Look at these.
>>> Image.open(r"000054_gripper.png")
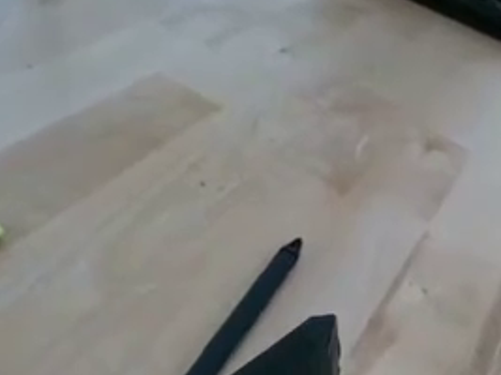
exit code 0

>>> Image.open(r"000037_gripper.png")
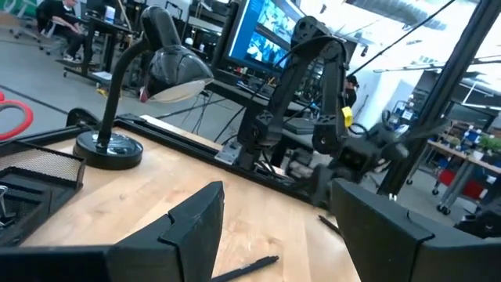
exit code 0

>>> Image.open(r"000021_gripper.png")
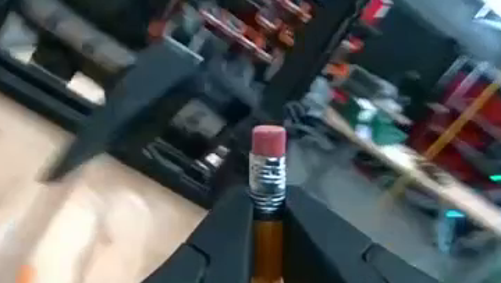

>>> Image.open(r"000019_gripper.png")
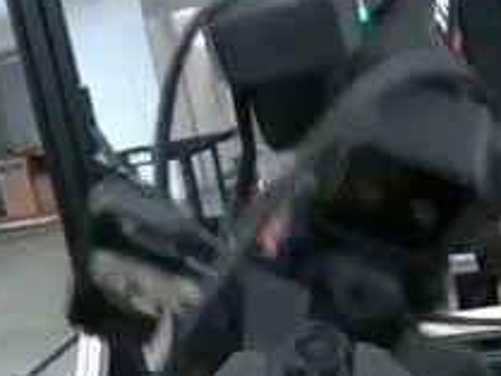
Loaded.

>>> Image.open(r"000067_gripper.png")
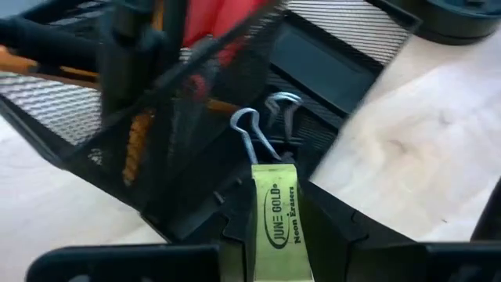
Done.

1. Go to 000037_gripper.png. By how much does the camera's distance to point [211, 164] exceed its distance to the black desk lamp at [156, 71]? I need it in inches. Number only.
9.2
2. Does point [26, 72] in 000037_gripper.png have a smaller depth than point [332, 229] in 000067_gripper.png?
no
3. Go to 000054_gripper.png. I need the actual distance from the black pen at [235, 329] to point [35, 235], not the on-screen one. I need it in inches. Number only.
3.7
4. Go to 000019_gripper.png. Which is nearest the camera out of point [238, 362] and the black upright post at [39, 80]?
point [238, 362]
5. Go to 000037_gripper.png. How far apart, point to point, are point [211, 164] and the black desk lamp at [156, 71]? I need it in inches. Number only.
11.8
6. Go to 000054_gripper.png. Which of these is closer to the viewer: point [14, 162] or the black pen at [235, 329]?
black pen at [235, 329]
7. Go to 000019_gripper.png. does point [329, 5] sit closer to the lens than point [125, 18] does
yes
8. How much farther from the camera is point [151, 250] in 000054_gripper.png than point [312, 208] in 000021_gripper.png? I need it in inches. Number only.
7.2
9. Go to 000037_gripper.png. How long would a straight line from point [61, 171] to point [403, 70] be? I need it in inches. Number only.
204.4
